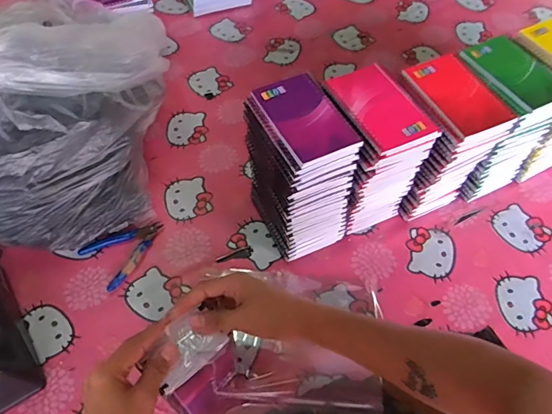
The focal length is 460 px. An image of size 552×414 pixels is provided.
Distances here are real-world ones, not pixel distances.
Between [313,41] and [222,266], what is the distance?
0.56 metres

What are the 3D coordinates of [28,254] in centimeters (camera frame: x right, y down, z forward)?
(-37.4, 7.1, 69.1)

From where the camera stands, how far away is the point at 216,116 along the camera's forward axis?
84.7 centimetres

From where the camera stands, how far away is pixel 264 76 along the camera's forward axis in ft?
3.03

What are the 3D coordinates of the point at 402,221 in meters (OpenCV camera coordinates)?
(0.202, 0.023, 0.731)

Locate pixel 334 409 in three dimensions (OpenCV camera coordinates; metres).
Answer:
(0.074, 0.255, 0.574)

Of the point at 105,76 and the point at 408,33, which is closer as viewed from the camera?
the point at 105,76

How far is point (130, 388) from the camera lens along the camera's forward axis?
1.403 feet

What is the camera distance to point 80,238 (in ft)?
2.21

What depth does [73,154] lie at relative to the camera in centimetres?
62.2

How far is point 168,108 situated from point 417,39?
0.56 m

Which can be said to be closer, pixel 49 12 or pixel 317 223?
pixel 317 223

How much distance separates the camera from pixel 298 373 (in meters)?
0.61

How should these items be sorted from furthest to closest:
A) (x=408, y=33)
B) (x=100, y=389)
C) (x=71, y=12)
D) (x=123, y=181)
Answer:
(x=408, y=33) → (x=71, y=12) → (x=123, y=181) → (x=100, y=389)

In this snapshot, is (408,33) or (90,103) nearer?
(90,103)

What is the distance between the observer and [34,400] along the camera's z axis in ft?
1.89

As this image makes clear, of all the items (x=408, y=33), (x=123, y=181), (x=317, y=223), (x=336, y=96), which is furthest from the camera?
(x=408, y=33)

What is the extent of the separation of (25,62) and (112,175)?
193 millimetres

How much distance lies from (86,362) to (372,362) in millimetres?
379

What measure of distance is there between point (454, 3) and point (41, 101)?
3.131ft

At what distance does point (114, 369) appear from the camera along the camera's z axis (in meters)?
0.43

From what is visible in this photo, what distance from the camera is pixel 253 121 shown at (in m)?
0.57

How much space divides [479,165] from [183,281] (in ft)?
1.54
